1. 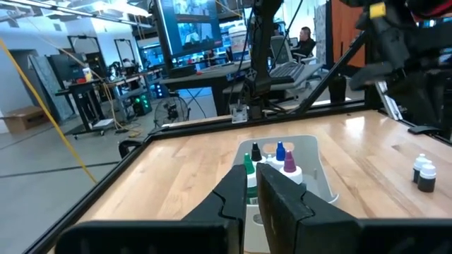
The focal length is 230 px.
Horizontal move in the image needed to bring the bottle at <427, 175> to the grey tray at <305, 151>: left.
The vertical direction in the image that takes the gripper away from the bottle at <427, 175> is up.
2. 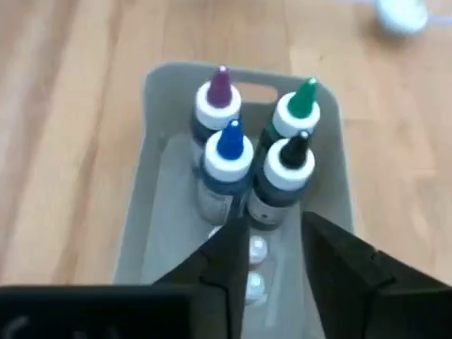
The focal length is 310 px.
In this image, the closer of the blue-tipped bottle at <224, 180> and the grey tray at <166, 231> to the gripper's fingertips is the blue-tipped bottle.
